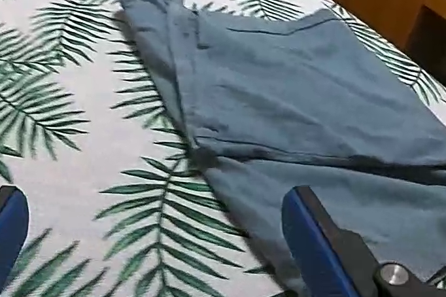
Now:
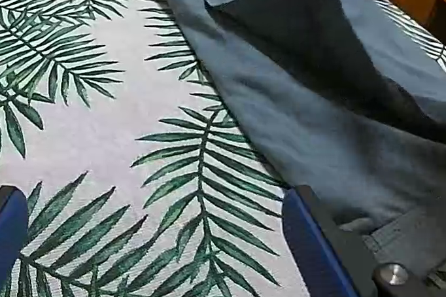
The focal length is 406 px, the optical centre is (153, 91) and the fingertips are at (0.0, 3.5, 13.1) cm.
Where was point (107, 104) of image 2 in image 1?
[73, 156]
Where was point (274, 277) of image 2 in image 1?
out of view
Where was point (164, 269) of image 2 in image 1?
out of view
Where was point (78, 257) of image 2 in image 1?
out of view
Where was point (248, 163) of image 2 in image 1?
[207, 213]
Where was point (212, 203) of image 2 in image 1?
[170, 254]
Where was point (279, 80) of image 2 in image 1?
[246, 120]
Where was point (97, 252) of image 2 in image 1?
out of view
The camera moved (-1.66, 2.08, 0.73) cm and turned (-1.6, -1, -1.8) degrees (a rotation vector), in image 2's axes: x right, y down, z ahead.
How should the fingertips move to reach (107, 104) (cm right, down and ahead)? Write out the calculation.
Match in image 1: (73, 156)
Lens distortion: small
With the camera's turn undone = (73, 156) rotated by (1.6, 1, 1.8) degrees = (79, 142)
Shift in y = 142 - 104 = 38 px
Pixels from centre = 142 - 91 = 51 px
Depth = (focal length * move down - pixels from centre * move ahead) / shift = (406 * 2.08 - 51 * 0.73) / 38 = (844.48 - 37.23) / 38 = 807.25 / 38 = 21.2 cm
Right of the camera = (x - centre x) * depth / focal length = (107 - 153) * 21.2 / 406 = -2.4 cm
Down from the camera = (y - centre y) * depth / focal length = (104 - 91) * 21.2 / 406 = 0.7 cm
Offset = (right, down, depth) - fingertips = (-2.4, 0.7, 21.2) - (0.0, 3.5, 13.1) = (-2.4, -2.8, 8.1) cm
Would the fingertips close on that exact spot? no
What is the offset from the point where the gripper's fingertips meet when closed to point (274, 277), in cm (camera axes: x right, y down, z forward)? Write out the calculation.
Match in image 1: out of view, so can't triangulate
Depth ≈ 14.0 cm
Right of the camera ≈ 4.7 cm
Down from the camera ≈ 7.2 cm
Offset = (right, down, depth) - fingertips = (4.7, 7.2, 14.0) - (0.0, 3.5, 13.1) = (4.7, 3.7, 0.9) cm
Would the fingertips close on that exact spot? no
